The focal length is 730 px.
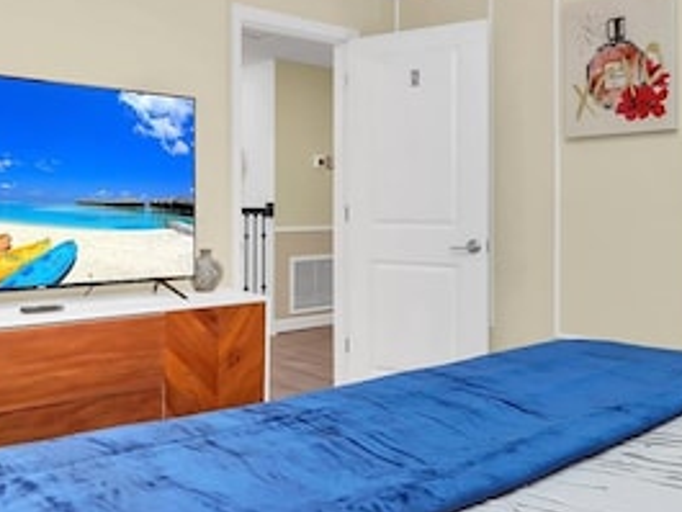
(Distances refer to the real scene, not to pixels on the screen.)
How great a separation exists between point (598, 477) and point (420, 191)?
2.93 meters

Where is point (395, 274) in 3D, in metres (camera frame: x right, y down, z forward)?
(0.28, 0.09, 4.12)

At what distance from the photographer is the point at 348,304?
4.32m

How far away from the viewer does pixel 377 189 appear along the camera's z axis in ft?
13.6

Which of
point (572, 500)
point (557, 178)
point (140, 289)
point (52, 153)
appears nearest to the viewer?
point (572, 500)

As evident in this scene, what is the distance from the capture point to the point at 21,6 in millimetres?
2705

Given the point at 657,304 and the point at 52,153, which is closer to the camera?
the point at 52,153

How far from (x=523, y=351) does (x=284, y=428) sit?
897 mm

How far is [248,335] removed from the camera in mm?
2865

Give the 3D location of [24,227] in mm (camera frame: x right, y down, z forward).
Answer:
(-1135, -102, 2502)

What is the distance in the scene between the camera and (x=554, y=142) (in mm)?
3719

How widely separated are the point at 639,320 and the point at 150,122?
232 cm

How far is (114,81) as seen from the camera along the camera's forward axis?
302 centimetres

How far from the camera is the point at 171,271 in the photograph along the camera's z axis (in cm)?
297

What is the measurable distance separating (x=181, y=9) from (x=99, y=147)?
917 millimetres

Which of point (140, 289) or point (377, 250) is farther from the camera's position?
point (377, 250)

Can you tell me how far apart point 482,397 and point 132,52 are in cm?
230

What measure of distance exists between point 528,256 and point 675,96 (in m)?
0.99

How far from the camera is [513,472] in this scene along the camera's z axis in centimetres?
109

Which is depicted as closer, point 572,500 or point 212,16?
point 572,500

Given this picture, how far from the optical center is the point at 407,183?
4042 millimetres

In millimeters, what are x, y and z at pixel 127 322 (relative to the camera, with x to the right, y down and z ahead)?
(-742, 227, 2463)

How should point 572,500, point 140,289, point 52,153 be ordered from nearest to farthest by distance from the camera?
point 572,500 → point 52,153 → point 140,289
